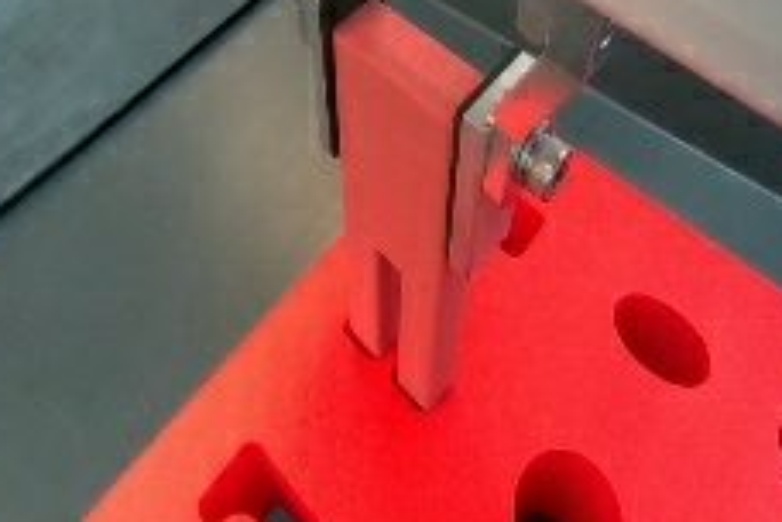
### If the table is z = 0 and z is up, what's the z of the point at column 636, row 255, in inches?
2 in

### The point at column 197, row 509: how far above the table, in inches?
2 in

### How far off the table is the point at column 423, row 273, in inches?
4 in

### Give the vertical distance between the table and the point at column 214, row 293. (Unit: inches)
0 in

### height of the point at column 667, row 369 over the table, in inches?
1 in

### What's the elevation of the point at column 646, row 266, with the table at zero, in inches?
2 in

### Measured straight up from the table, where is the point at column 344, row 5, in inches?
6 in

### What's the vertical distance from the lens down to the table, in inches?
9 in

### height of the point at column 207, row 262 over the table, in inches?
0 in

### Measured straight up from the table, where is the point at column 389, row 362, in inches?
2 in

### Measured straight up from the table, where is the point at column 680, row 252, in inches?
2 in

